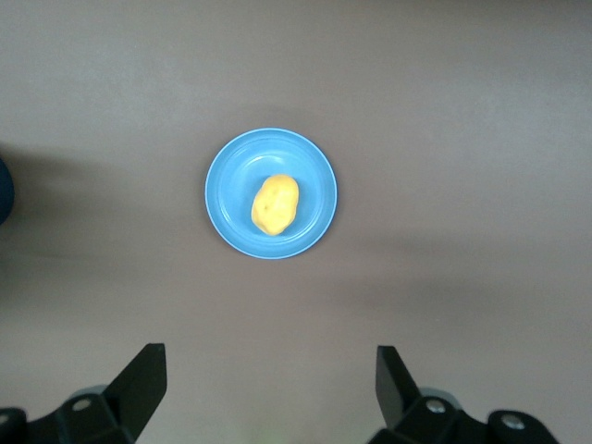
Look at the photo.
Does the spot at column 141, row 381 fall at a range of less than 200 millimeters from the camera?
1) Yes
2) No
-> 1
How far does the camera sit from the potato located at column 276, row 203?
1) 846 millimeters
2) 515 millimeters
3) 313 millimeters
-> 2
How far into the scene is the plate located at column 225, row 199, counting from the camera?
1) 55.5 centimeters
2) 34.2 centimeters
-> 1
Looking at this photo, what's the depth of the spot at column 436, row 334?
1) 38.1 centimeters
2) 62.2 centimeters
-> 2
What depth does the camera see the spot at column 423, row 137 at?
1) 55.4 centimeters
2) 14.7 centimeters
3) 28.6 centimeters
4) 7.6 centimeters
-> 1
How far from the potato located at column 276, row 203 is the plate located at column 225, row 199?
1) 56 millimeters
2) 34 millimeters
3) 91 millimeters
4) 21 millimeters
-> 3
